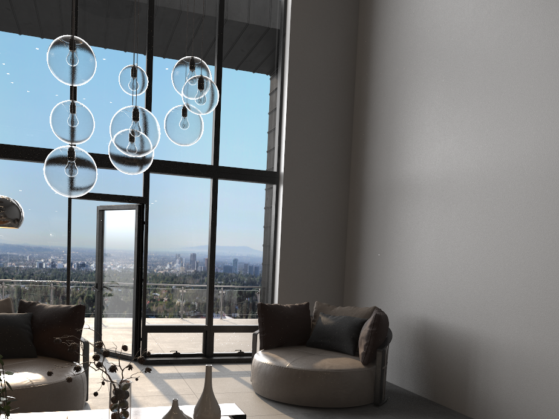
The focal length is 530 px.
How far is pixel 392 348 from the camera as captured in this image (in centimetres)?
593

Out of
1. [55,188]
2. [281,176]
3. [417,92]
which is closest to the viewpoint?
[55,188]

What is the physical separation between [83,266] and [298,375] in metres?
19.8

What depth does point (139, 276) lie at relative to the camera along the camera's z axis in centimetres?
655

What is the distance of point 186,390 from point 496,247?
3201 millimetres

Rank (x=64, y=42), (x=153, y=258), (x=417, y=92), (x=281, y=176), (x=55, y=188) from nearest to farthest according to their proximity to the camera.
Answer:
(x=55, y=188)
(x=64, y=42)
(x=417, y=92)
(x=153, y=258)
(x=281, y=176)

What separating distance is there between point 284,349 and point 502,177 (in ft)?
8.70

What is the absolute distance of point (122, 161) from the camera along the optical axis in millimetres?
2840

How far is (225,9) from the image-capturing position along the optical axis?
7206 millimetres

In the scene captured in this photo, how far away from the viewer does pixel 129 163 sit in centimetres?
284

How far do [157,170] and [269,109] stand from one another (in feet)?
5.68

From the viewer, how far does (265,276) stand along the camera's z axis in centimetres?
712

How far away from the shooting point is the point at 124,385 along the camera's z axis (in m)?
2.80

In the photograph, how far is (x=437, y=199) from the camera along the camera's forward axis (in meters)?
5.46

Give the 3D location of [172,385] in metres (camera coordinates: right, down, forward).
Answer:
(-1.11, 1.82, 5.28)

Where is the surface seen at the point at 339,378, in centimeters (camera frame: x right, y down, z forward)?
(55, 153, 466)

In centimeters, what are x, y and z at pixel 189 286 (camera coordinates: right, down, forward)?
(-116, 98, 676)

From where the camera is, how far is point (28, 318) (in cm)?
453

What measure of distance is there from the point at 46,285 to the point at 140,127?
173 inches

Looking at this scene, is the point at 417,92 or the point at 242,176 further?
the point at 242,176

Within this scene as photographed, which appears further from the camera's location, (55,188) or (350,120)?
(350,120)

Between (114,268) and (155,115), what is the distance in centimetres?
200

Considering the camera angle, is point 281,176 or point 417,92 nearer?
point 417,92
